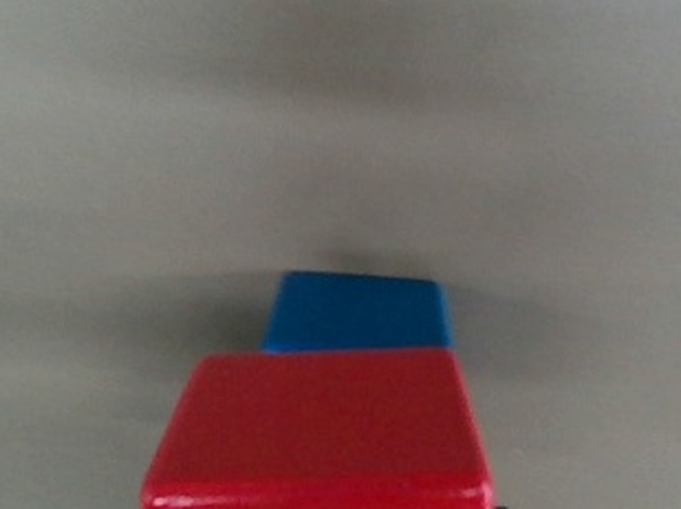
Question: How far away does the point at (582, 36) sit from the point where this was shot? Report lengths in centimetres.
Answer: Around 22.9 centimetres.

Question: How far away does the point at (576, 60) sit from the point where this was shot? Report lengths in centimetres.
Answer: Around 23.2 centimetres.

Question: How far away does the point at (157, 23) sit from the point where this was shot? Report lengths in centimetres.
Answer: Around 23.4 centimetres.

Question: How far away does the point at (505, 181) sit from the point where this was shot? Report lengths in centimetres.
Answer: Around 24.5 centimetres.

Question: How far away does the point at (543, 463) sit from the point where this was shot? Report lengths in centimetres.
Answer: Around 28.0 centimetres.

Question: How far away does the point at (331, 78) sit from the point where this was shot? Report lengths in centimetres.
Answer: Around 23.7 centimetres.

